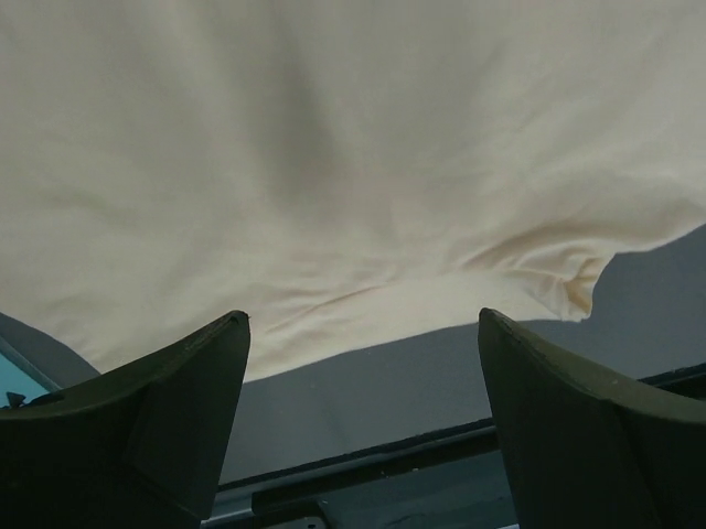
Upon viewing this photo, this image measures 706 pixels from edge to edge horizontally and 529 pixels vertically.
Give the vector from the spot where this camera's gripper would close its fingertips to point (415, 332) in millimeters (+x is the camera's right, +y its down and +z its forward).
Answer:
(31, 18, 91)

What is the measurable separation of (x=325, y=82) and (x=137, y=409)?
129 millimetres

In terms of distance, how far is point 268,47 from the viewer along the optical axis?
0.496 ft

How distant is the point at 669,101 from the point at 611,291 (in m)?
0.105

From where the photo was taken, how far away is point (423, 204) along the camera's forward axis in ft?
0.645

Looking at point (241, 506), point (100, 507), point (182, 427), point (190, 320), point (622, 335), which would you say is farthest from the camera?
point (241, 506)

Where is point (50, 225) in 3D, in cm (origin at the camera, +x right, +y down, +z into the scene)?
(-13.0, -1.7, 18.0)

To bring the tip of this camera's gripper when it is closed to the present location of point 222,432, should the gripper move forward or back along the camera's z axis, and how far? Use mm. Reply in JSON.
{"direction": "back", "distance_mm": 27}

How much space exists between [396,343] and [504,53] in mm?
154

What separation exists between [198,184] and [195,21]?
0.201 ft

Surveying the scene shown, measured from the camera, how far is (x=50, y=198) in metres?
0.173

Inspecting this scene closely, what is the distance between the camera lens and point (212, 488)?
11.4cm

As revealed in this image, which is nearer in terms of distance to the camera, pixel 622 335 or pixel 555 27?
pixel 555 27

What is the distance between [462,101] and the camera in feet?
0.566

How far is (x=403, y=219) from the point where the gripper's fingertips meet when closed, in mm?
68

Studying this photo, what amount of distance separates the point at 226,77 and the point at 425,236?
109mm

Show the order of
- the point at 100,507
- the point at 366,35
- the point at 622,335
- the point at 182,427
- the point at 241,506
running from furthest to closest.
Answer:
1. the point at 241,506
2. the point at 622,335
3. the point at 366,35
4. the point at 182,427
5. the point at 100,507

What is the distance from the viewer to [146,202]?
0.180m

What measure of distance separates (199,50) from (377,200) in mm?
90

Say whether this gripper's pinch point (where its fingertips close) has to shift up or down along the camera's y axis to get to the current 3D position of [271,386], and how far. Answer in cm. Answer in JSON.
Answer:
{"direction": "down", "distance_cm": 5.2}

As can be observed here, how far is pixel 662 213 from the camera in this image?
216 mm

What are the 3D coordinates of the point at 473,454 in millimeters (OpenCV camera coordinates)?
(86, 141, 318)

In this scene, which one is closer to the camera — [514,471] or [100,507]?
[100,507]

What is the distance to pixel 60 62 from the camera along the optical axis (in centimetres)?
14.6

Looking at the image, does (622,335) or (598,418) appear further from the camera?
(622,335)

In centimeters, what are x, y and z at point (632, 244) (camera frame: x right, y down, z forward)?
(12.9, -1.0, 20.0)

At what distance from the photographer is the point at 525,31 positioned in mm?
158
